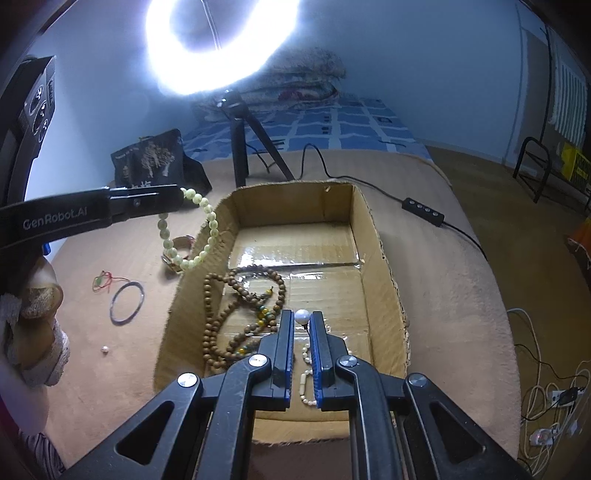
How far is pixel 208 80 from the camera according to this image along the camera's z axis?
24.2 centimetres

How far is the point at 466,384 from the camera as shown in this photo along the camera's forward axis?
0.480 ft

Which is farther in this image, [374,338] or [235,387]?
[374,338]

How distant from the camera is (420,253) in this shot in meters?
0.26

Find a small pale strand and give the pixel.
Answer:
(305,384)

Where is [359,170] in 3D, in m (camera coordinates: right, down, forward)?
(0.123, -0.172, 0.415)

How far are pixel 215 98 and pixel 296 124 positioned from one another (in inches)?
20.71

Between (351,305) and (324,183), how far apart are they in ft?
0.49

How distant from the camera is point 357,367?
7.1cm

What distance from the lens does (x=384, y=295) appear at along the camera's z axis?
0.18 metres

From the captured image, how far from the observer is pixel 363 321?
20.5 centimetres

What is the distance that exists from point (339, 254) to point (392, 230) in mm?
93

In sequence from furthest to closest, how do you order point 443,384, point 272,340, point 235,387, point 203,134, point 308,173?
point 203,134 → point 308,173 → point 443,384 → point 272,340 → point 235,387

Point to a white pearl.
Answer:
(302, 316)

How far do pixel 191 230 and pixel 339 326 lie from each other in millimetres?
275

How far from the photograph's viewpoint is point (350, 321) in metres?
0.21

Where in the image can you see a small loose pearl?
[104, 349]

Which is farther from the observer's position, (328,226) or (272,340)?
(328,226)

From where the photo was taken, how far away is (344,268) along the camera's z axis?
250 millimetres

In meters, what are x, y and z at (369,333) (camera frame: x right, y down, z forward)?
(0.067, 0.071, 0.195)

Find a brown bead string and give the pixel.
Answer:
[236, 295]
